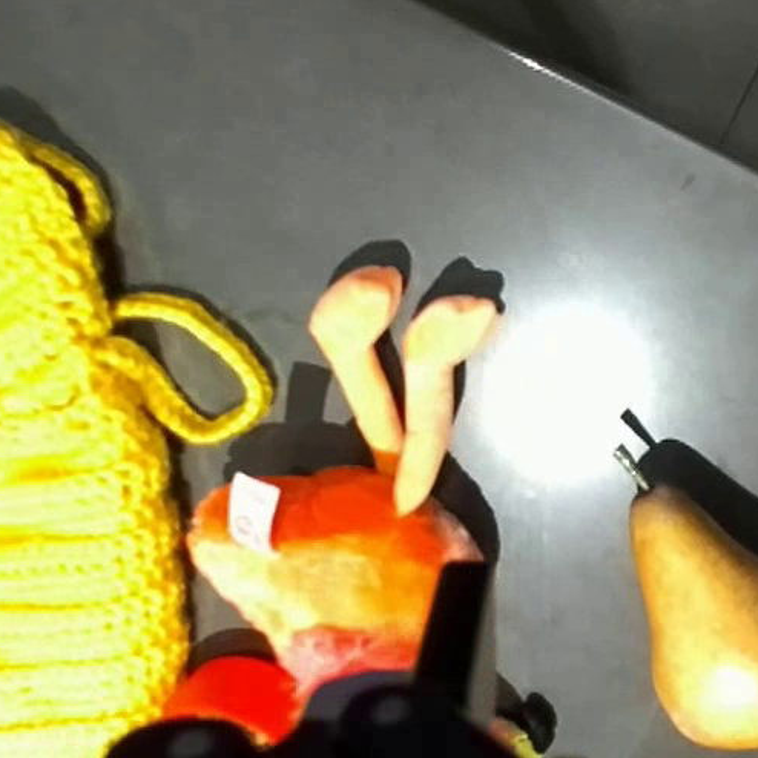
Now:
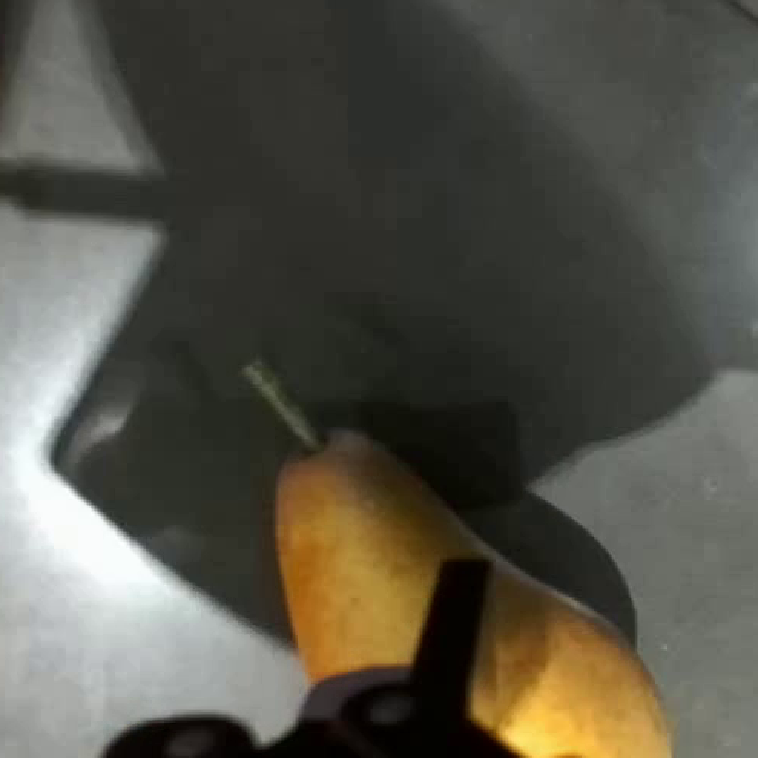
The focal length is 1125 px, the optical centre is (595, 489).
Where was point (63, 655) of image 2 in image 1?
[532, 581]
